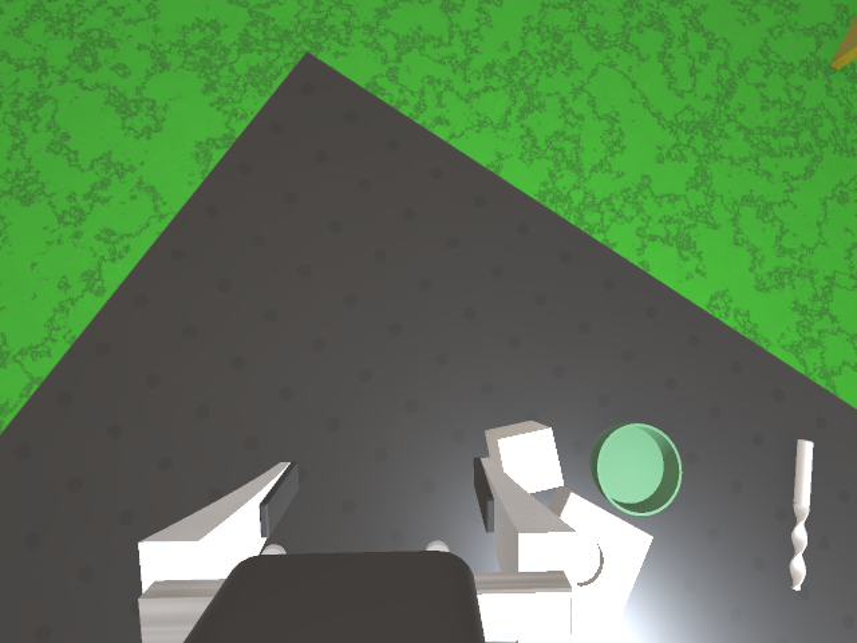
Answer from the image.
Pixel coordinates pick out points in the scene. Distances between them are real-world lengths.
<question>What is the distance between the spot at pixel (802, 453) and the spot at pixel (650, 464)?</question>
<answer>114 mm.</answer>
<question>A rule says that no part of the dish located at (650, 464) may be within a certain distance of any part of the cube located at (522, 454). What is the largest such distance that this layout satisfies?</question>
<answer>30 mm.</answer>
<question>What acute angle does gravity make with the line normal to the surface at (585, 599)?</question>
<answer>0 degrees.</answer>
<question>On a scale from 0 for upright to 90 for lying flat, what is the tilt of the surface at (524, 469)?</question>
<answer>90 degrees.</answer>
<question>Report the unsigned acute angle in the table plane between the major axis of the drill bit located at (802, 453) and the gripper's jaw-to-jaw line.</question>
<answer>78 degrees.</answer>
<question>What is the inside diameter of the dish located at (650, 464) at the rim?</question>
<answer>55 mm.</answer>
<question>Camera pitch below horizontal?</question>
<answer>82 degrees.</answer>
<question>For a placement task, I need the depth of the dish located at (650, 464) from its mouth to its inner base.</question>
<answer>13 mm.</answer>
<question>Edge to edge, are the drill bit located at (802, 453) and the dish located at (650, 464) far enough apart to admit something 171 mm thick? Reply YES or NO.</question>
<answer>NO.</answer>
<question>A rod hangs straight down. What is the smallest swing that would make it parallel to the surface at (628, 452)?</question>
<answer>90 degrees.</answer>
